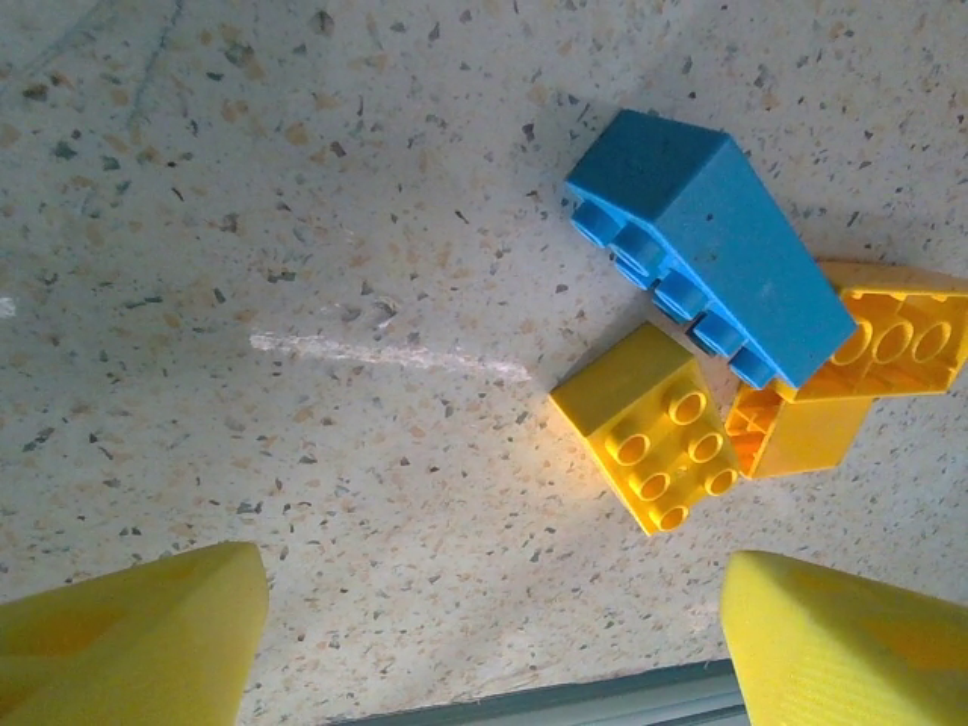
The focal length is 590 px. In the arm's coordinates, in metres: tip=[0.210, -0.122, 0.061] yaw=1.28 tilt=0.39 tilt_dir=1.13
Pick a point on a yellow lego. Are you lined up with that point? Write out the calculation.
Yellow lego: pixel (640, 407)
Where the gripper would land: (406, 405)
Error right in the picture: about 0.049 m
Error up in the picture: about -0.001 m
Picture right, in the arm's axes = (cos(yaw), sin(yaw)) = (cos(1.28), sin(1.28)) = (0.287, 0.958)
Picture up, in the arm's axes = (-sin(yaw), cos(yaw)) = (-0.958, 0.287)
Move = error right * picture right + error up * picture up = 0.049 * (0.287, 0.958) + (-0.001) * (-0.958, 0.287) = (0.015, 0.047) m
Target = tip + move = (0.210, -0.122) + (0.015, 0.047) = (0.225, -0.075) m
Distance to move = sqrt(0.015^2 + 0.047^2) = 0.049 m
Lined up (within 0.02 m)? 0.049 >= 0.02, so no
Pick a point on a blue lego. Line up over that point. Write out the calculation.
Blue lego: pixel (670, 192)
Where the gripper would land: (406, 405)
Error right in the picture: about 0.041 m
Error up in the picture: about 0.052 m
Picture right, in the arm's axes = (cos(yaw), sin(yaw)) = (cos(1.28), sin(1.28)) = (0.287, 0.958)
Picture up, in the arm's axes = (-sin(yaw), cos(yaw)) = (-0.958, 0.287)
Move = error right * picture right + error up * picture up = 0.041 * (0.287, 0.958) + 0.052 * (-0.958, 0.287) = (-0.038, 0.054) m
Target = tip + move = (0.210, -0.122) + (-0.038, 0.054) = (0.172, -0.068) m
Distance to move = sqrt((-0.038)^2 + 0.054^2) = 0.066 m
Lined up before the move (within 0.02 m)? 0.066 >= 0.02, so no
